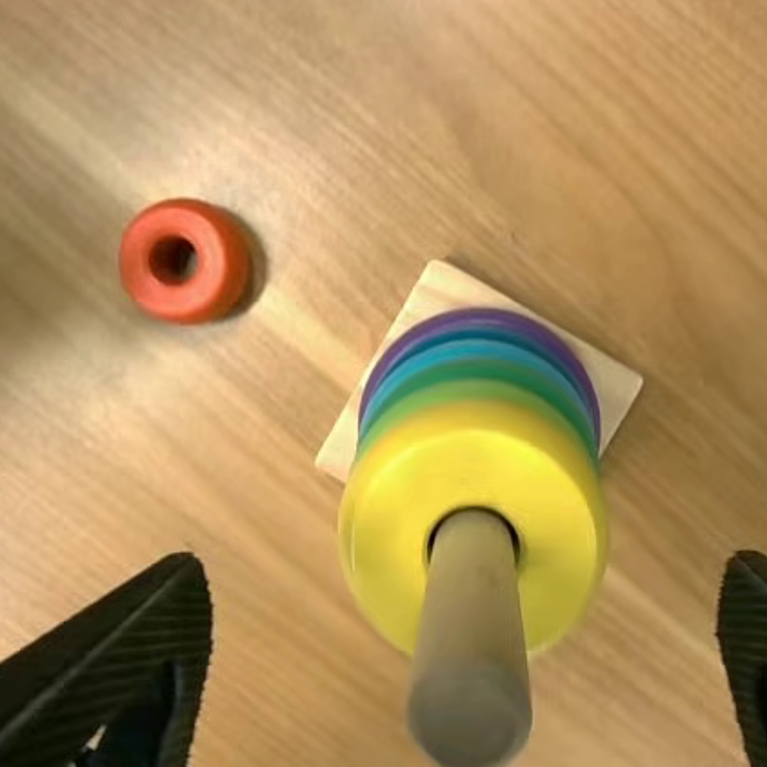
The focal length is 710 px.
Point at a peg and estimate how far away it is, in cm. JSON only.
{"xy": [475, 640], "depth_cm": 9.7}
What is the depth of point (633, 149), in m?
0.252
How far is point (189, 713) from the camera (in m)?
0.090
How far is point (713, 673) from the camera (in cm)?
26.8
